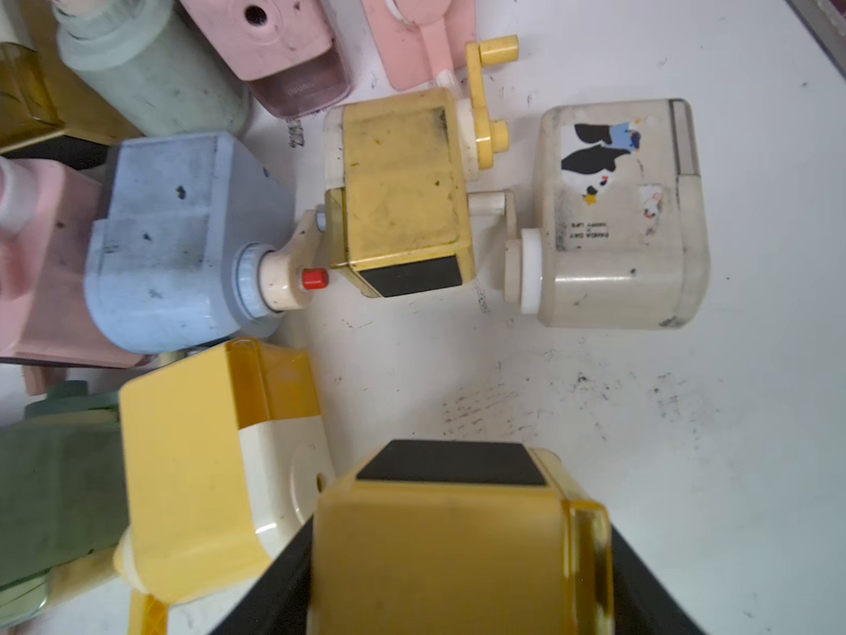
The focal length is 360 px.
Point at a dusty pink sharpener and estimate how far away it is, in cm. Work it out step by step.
Position in the image: (271, 38)
Edge pixels: (227, 63), (329, 26)
Apparent size = sqrt((329 - 227)^2 + (63 - 26)^2) = 109 px
Actual size: about 5.3 cm
Depth = focal length * actual size / apparent size = 360 * 5.3 / 109 = 17.5 cm
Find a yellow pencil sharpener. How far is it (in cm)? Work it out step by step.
Position in the image: (408, 146)
Edge pixels: (325, 168), (491, 165)
Apparent size = sqrt((491 - 325)^2 + (168 - 165)^2) = 166 px
Actual size: about 7.7 cm
Depth = focal length * actual size / apparent size = 360 * 7.7 / 166 = 16.7 cm
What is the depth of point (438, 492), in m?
0.072
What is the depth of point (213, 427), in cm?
13.8
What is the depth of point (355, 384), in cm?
18.2
